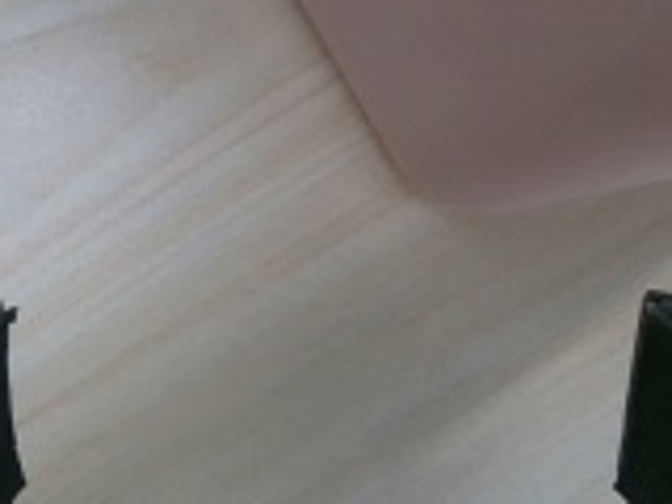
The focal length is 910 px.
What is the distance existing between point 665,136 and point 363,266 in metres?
0.087

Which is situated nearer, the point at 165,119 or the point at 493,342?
the point at 165,119

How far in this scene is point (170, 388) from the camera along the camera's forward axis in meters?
0.194

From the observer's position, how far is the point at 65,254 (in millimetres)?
189

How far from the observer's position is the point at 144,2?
0.650 ft

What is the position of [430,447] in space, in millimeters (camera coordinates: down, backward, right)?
(45, -213, 21)

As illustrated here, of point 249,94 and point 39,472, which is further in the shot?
point 249,94

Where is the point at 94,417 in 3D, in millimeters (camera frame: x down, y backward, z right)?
(35, -189, -52)

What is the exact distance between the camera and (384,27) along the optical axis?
179 mm

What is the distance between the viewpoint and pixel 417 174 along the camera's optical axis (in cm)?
20.5

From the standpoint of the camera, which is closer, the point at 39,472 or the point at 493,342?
the point at 39,472

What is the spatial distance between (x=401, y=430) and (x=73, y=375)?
0.247 feet

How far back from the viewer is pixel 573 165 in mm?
160

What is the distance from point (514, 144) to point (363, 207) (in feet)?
0.170

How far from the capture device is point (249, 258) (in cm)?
20.2

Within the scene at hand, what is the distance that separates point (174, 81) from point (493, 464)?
0.377 feet

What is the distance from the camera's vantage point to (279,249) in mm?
204

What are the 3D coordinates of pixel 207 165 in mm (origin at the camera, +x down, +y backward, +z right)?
(-19, -200, -29)

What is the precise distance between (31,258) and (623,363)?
0.471 feet

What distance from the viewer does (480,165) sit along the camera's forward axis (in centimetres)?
18.3

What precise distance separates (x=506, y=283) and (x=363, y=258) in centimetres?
3.6
